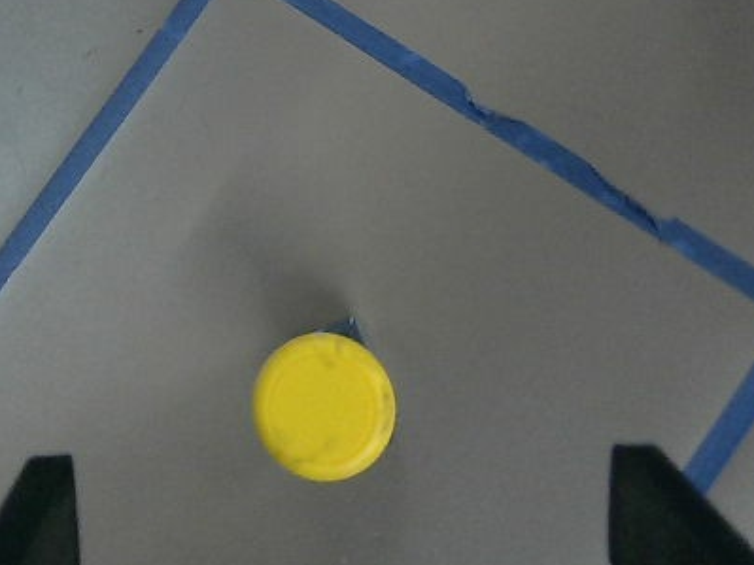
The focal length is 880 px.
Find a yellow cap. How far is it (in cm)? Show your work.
Position in the image: (325, 392)
Endpoints: (324, 333), (324, 480)
Span in pixels = 480 - 333 = 147 px
Real span ~ 3.9 cm
Distance from the camera = focal length * real span / span in pixels = 880 * 3.9 / 147 = 23.3 cm
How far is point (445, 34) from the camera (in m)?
0.32
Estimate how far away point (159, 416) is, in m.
0.32
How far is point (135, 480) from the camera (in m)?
0.32
